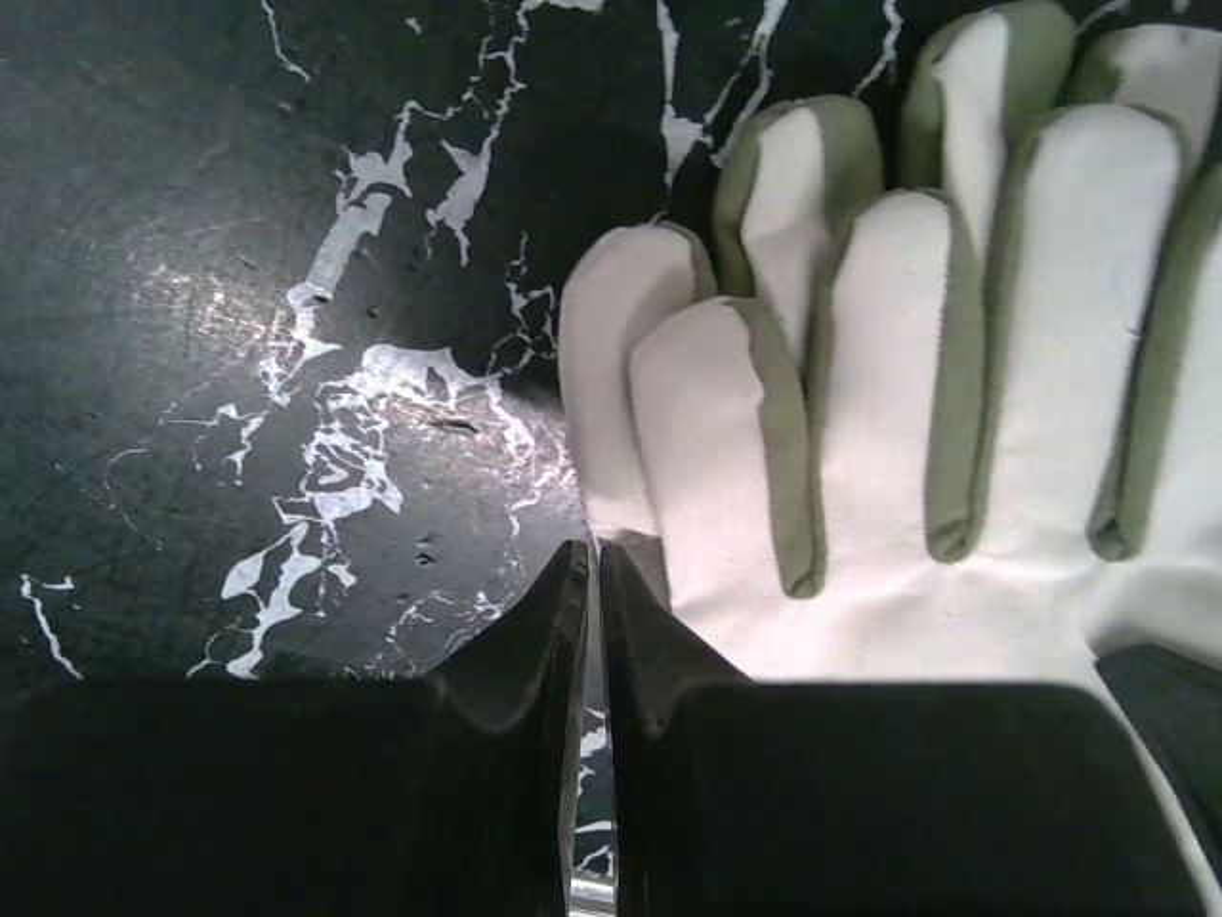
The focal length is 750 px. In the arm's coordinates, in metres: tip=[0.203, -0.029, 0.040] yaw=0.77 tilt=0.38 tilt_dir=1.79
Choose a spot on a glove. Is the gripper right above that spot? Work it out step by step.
Glove: pixel (919, 457)
Spot straight below the gripper: (577, 508)
Offset right in the picture ≈ 0.071 m
Offset up in the picture ≈ 0.014 m
Picture right, in the arm's axes = (cos(yaw), sin(yaw)) = (cos(0.77), sin(0.77)) = (0.718, 0.696)
Picture up, in the arm's axes = (-sin(yaw), cos(yaw)) = (-0.696, 0.718)
Move = offset right × picture right + offset up × picture up = 0.071 × (0.718, 0.696) + 0.014 × (-0.696, 0.718) = (0.041, 0.059) m
New position = tip + move = (0.203, -0.029) + (0.041, 0.059) = (0.244, 0.030) m
Length of the move = √(0.041² + 0.059²) = 0.072 m
Lined up (within 0.02 m)? 0.072 ≥ 0.02, so no
